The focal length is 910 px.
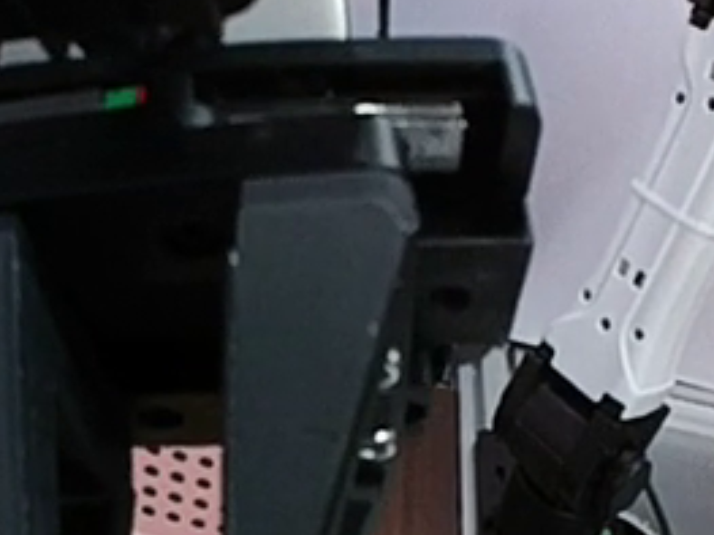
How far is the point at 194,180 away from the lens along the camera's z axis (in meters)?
0.103

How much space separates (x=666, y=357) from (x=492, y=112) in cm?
35.4

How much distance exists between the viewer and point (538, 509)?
1.640 feet

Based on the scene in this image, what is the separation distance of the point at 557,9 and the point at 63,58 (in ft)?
1.772

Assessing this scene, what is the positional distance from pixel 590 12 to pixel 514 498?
32.6 centimetres

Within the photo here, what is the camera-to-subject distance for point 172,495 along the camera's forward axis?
1.597 ft

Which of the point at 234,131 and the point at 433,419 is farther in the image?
the point at 433,419

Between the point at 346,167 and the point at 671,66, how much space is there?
0.572 metres

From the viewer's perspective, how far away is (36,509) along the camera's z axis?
0.305 ft

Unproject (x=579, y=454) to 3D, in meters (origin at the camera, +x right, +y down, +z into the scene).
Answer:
(0.116, 0.092, 0.455)

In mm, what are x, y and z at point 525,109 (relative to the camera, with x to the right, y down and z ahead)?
(22, -20, 116)

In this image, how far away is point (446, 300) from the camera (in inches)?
5.58

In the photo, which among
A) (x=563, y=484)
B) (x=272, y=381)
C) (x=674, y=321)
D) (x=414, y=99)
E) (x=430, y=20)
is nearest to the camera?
(x=272, y=381)

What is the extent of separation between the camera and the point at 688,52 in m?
0.402

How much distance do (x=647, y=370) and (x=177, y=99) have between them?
37.3 cm

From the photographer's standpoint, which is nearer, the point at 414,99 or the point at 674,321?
the point at 414,99

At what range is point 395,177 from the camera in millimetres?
105

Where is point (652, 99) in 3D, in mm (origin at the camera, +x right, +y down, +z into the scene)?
(211, -124, 628)

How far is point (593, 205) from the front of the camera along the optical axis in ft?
2.200

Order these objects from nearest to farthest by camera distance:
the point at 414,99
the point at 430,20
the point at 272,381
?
the point at 272,381, the point at 414,99, the point at 430,20

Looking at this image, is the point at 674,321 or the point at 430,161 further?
the point at 674,321

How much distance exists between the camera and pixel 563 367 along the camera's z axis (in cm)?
46.4
